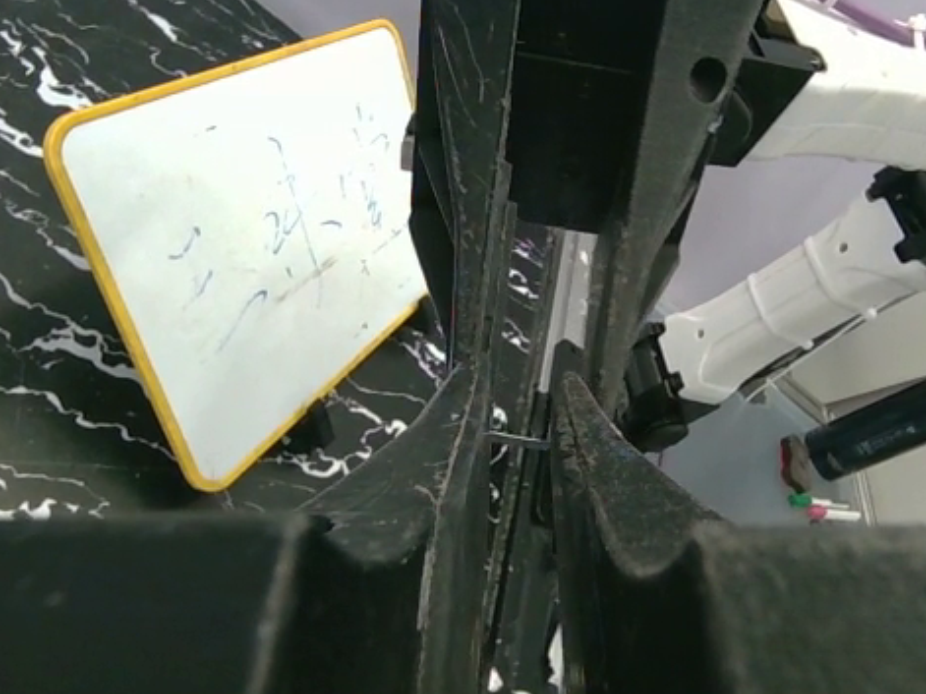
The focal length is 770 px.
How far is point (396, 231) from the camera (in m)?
0.577
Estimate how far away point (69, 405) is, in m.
0.418
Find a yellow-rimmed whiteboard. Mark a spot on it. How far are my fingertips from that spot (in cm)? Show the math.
Where the fingertips would meet: pixel (520, 386), depth ≈ 14.9 cm
Yellow-rimmed whiteboard: pixel (236, 195), depth ≈ 43.4 cm
Ahead = object depth - fingertip depth = 43.4 - 14.9 = 28.5 cm
Right of the fingertips ≈ -16.4 cm
Down from the fingertips ≈ -7.1 cm
Total distance = √(ahead² + right² + down²) = √(28.5² + (-16.4)² + (-7.1)²) = 33.6 cm
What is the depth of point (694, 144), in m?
0.163
